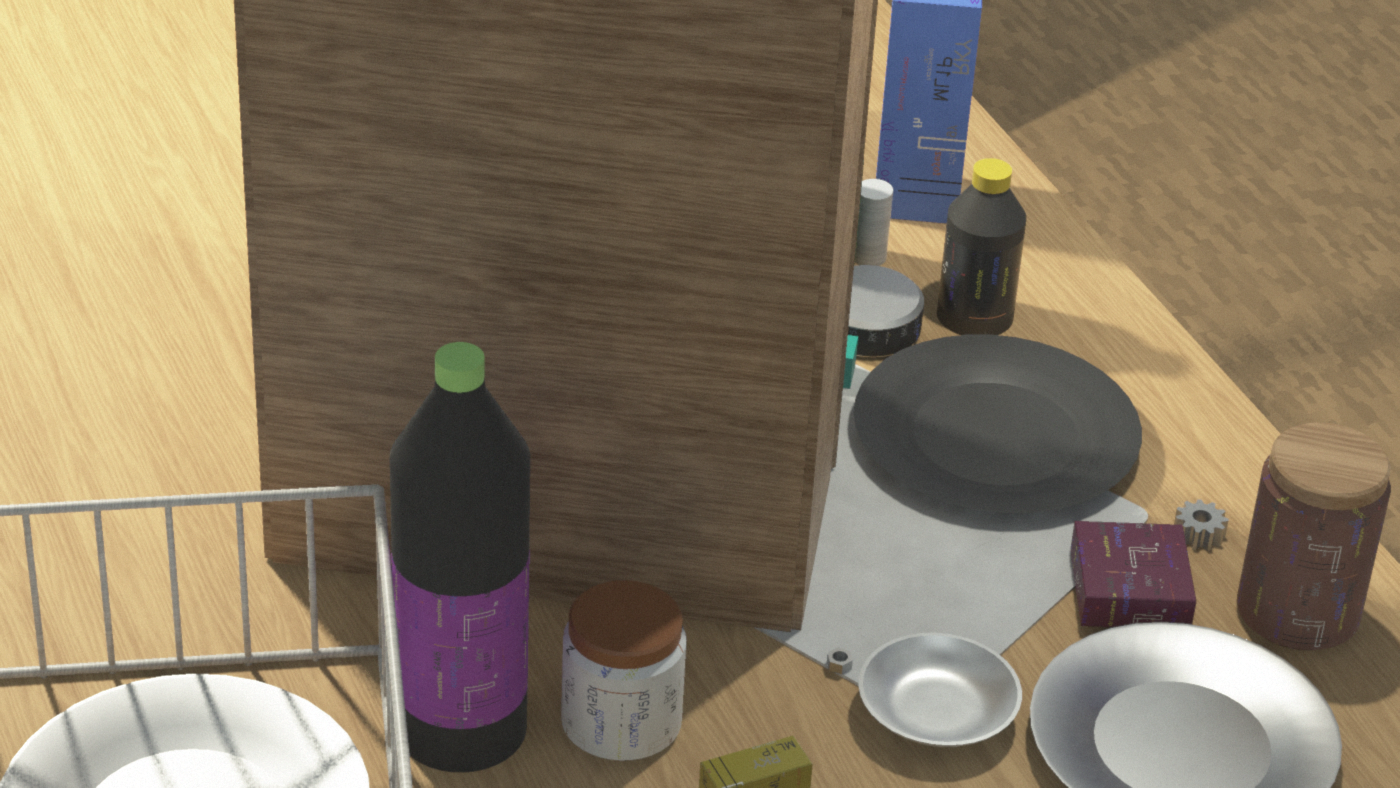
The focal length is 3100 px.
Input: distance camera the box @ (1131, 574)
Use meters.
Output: 2.19
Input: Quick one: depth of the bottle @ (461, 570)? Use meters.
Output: 1.94
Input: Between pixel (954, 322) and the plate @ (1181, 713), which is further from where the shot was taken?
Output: pixel (954, 322)
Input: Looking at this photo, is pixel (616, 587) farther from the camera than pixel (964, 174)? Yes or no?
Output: no
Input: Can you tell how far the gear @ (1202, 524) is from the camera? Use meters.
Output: 2.26
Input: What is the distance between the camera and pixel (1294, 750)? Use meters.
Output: 2.08
